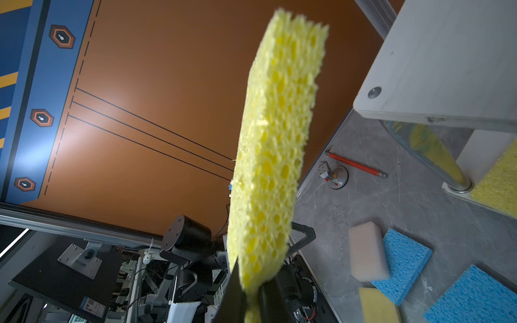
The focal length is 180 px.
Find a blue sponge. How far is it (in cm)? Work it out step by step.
Pixel: (408, 255)
Endpoints: (380, 290), (411, 239)
Size in pixels = sqrt((411 - 380)**2 + (290 - 239)**2) = 60 px
True size ~ 11.8 cm
Depth = focal length * true size / size in pixels = 180 * 11.8 / 60 = 35.4 cm
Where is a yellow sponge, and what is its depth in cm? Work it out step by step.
Pixel: (280, 94)
Endpoints: (244, 290), (295, 16)
Size in pixels = sqrt((295 - 244)**2 + (290 - 16)**2) = 279 px
True size ~ 8.7 cm
Depth = focal length * true size / size in pixels = 180 * 8.7 / 279 = 5.6 cm
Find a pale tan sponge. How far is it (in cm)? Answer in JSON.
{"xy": [369, 263], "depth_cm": 39.0}
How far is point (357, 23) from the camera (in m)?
0.581
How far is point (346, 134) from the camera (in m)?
0.626
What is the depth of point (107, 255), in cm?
69.9
